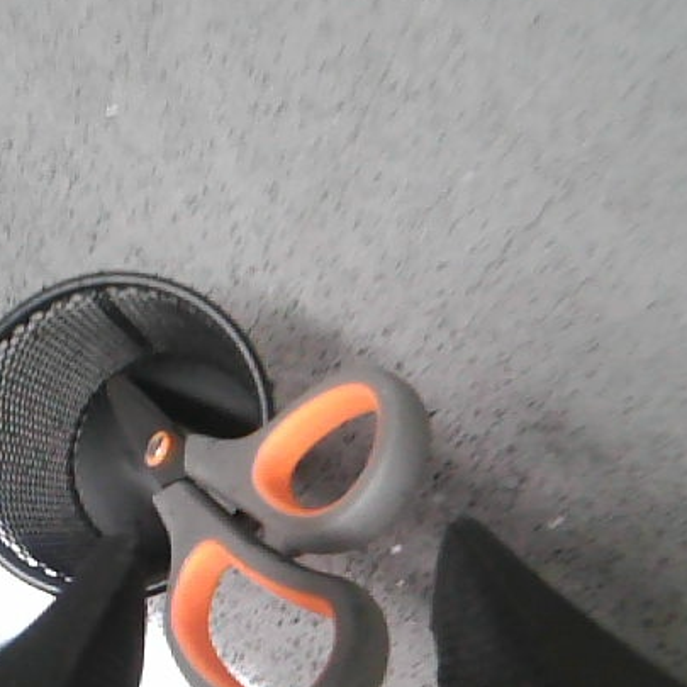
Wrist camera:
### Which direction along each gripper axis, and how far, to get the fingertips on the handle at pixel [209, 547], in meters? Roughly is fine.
left by 0.02m / down by 0.03m / forward by 0.06m

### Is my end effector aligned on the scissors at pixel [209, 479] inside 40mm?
yep

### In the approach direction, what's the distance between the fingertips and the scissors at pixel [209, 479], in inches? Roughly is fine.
3in

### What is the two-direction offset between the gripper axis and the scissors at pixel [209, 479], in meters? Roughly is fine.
left by 0.02m / down by 0.02m

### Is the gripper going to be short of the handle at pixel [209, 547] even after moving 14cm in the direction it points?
nope

